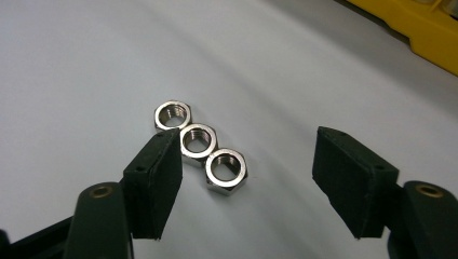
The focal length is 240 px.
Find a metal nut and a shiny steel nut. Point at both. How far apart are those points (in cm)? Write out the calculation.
Metal nut: at (198, 132), depth ~ 13.2 cm
Shiny steel nut: at (226, 157), depth ~ 12.5 cm
Offset across the image ~ 2.0 cm
Depth offset = 13.2 - 12.5 = 0.7 cm
Total distance = sqrt(offset across the image**2 + depth offset**2) = sqrt(2.0**2 + 0.7**2) = 2.1 cm
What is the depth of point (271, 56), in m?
0.17
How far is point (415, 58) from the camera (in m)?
0.17
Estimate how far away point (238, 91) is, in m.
0.15
